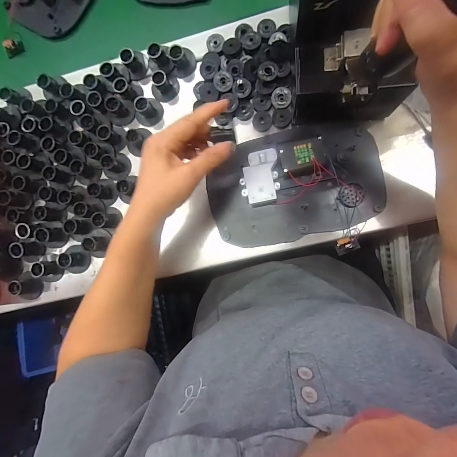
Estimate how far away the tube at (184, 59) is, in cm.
38.2
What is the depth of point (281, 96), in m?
0.363
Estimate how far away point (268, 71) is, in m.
0.359
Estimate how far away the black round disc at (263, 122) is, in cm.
36.9
